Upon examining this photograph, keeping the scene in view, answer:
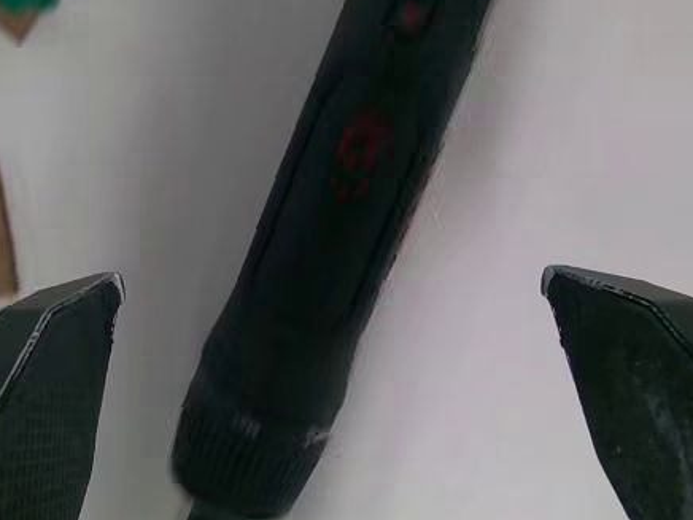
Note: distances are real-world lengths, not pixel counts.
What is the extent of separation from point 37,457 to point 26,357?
1.2 cm

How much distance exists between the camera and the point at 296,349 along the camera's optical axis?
14.1 cm

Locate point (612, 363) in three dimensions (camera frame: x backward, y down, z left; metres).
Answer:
(-0.087, 0.014, -0.036)

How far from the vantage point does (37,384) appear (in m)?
0.067

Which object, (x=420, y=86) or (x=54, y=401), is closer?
(x=54, y=401)

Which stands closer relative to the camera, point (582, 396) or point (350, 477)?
point (582, 396)

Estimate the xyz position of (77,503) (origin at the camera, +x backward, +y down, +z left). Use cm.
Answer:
(-8.0, 3.2, 3.6)

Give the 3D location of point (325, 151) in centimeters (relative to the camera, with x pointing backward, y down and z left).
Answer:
(-13.6, -2.4, 0.5)

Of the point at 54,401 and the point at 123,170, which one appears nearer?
the point at 54,401

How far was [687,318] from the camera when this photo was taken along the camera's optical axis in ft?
0.250

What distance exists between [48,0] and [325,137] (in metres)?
0.099

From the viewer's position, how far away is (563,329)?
101 mm

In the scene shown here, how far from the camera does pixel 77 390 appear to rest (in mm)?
80

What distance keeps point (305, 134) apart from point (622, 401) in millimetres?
85

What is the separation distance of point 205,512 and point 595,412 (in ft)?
0.318

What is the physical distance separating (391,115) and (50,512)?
3.90 inches

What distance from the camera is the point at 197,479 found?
146mm

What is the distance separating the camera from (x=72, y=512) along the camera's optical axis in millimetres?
78

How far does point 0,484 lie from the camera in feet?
0.195

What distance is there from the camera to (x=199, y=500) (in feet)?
0.482

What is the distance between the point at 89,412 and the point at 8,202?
0.393ft
